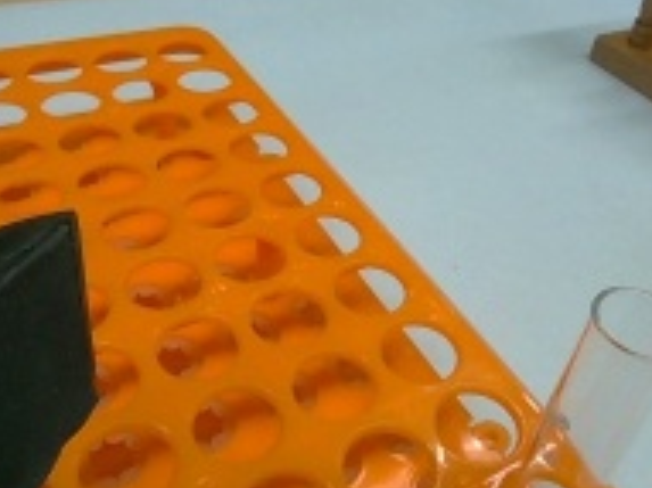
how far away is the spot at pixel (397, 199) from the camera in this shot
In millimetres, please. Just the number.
295

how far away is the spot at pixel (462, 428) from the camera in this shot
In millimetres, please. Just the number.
163

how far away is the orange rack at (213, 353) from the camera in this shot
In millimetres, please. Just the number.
173

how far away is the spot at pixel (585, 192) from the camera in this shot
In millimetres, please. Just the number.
310

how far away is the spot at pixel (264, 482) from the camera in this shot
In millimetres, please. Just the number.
145

